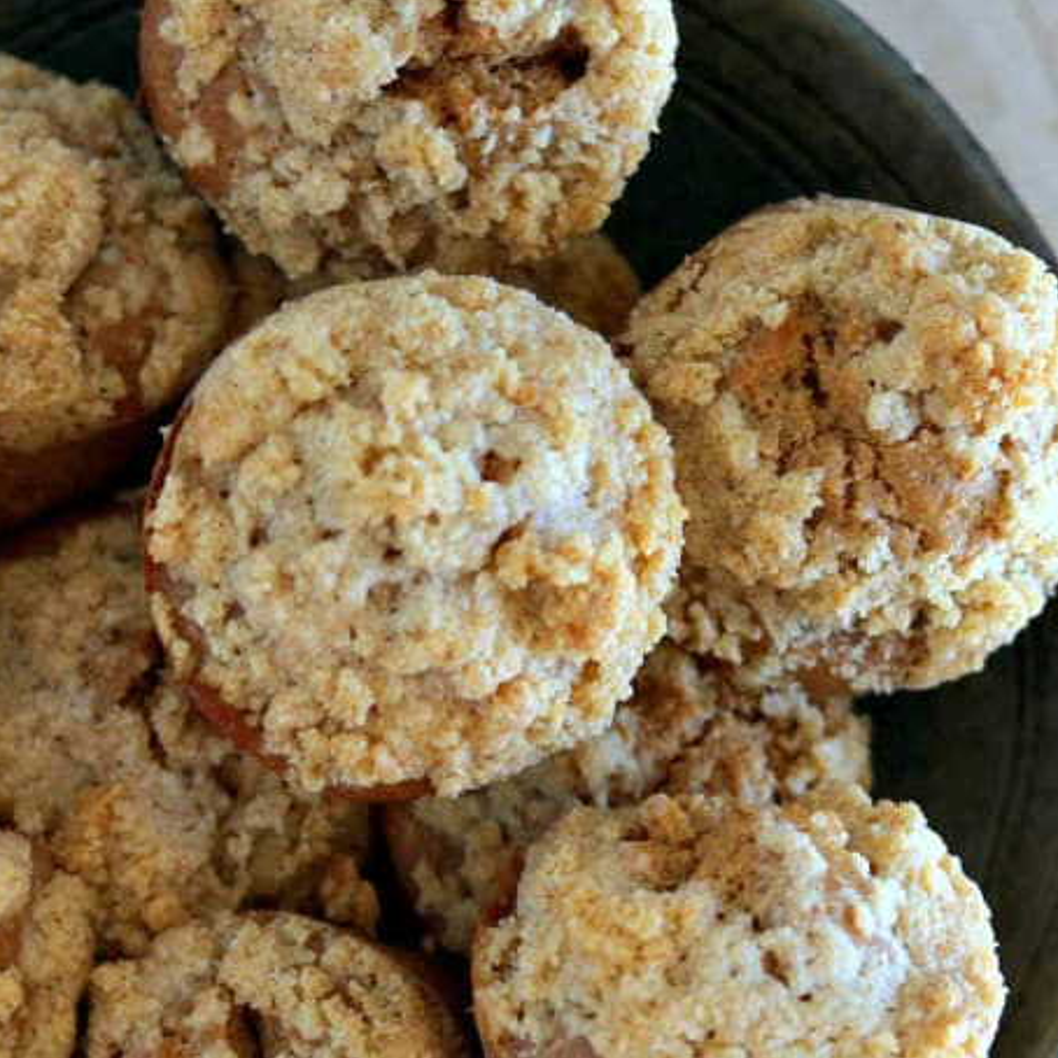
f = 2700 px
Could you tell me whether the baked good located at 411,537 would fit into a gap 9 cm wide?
yes
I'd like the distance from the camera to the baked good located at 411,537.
It's 13 in away.
